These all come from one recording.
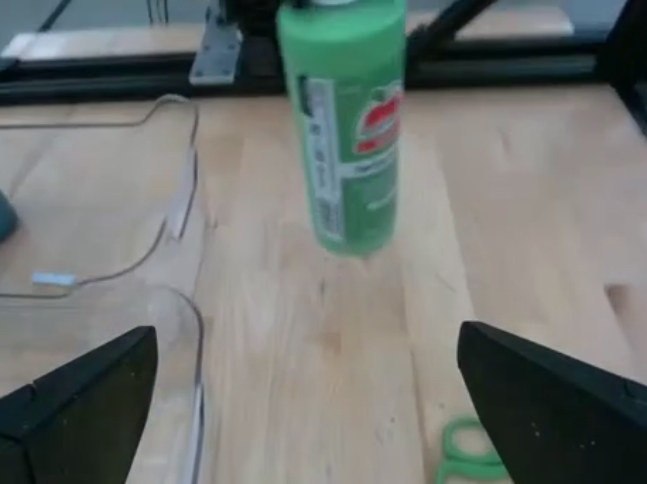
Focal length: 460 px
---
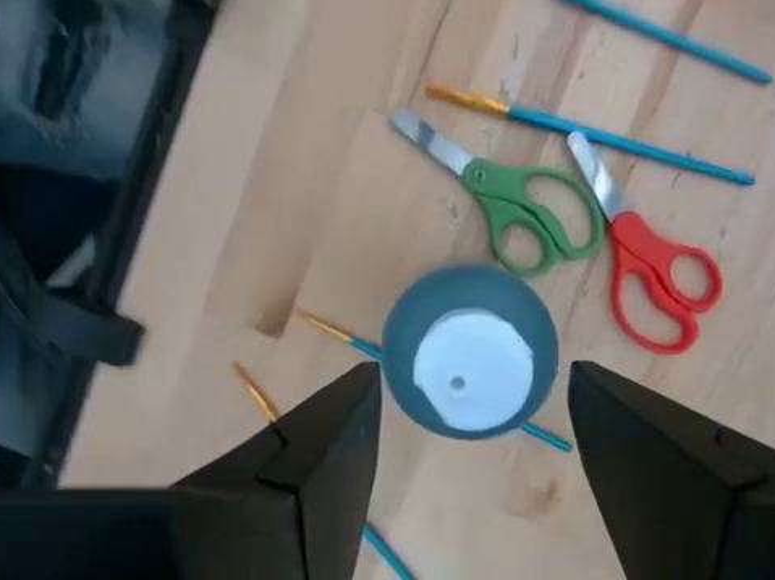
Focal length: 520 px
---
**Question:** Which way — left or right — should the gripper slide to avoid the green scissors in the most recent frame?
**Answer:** left

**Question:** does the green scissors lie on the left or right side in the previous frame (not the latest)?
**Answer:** right

